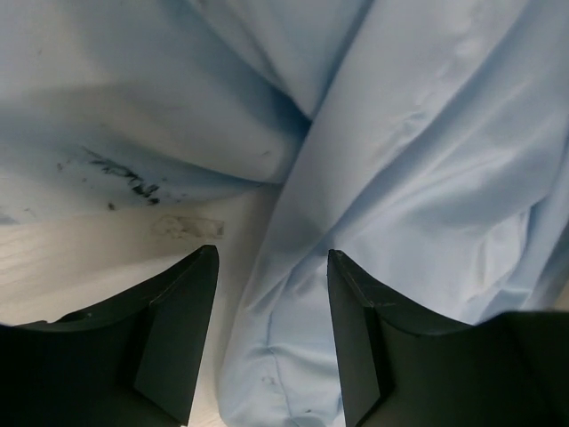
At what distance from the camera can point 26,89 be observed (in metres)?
0.097

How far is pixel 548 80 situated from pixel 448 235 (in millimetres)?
94

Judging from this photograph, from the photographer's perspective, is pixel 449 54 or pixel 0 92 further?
pixel 449 54

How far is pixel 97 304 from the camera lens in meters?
0.085

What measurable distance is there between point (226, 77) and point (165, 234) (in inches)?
2.53

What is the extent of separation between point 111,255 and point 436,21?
0.155 m

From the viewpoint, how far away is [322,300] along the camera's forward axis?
0.180 meters

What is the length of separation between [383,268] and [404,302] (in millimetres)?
108

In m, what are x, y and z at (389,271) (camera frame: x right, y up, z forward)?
(0.059, -0.031, 0.195)

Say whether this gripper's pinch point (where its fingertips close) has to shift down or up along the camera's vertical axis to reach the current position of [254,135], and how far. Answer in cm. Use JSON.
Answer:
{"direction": "up", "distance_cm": 4.7}

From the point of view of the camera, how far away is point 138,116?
113mm

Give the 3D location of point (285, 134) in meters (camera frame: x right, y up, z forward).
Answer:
(0.001, 0.033, 0.141)

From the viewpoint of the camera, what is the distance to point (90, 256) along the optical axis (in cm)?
12.8

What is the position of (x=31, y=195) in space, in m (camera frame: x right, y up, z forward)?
(-0.081, 0.007, 0.111)

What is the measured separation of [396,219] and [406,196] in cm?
1.4

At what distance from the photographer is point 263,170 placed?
14.2cm

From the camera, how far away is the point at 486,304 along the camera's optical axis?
0.241 meters

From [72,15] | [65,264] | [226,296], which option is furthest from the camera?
[226,296]

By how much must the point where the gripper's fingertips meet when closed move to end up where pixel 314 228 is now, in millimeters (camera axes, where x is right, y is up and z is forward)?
(20, 12, 9)

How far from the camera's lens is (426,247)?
0.659ft

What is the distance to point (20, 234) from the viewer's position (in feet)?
0.377

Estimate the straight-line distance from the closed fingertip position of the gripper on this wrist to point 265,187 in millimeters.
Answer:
29

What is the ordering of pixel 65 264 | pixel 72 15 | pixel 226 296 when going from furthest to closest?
pixel 226 296
pixel 65 264
pixel 72 15

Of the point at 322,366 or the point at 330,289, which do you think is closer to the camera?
the point at 330,289

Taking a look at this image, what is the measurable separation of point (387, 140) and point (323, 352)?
5.02 inches

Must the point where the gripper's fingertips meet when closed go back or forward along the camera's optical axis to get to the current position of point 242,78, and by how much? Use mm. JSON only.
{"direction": "back", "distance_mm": 27}
